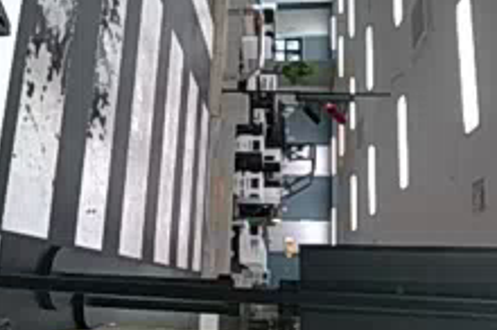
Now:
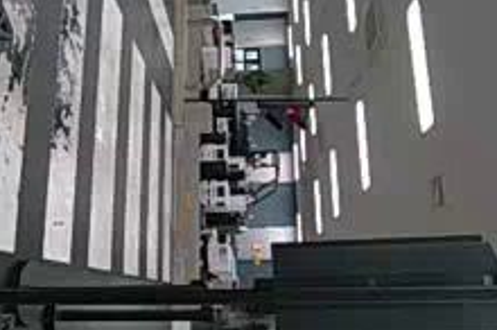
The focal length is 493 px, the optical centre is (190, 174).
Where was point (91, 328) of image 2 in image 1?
[119, 315]
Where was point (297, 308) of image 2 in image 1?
[321, 312]
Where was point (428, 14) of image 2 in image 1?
[479, 11]
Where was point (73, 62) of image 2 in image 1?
[111, 52]
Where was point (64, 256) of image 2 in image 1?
[96, 243]
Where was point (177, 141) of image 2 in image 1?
[213, 131]
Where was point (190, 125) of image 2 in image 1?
[227, 115]
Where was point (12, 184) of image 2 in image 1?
[48, 172]
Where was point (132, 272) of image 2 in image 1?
[162, 260]
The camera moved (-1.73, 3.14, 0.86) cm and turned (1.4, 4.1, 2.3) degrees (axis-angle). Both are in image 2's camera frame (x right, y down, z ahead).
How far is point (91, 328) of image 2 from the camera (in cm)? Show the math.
Same point in image 1: (119, 315)
Lens distortion: small
With the camera's turn undone = (119, 315) rotated by (-1.4, -4.1, -2.3) degrees = (88, 334)
Disparity in y = 334 − 328 = 6 px, too small to triangulate
Estimated depth ≈ 330.3 cm
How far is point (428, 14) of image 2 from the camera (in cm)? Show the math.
Same point in image 1: (479, 11)
Lens distortion: small
With the camera's turn undone = (479, 11) rotated by (-1.4, -4.1, -2.3) degrees = (425, 20)
Disparity in y = 20 − 14 = 6 px, too small to triangulate
Estimated depth ≈ 445.5 cm
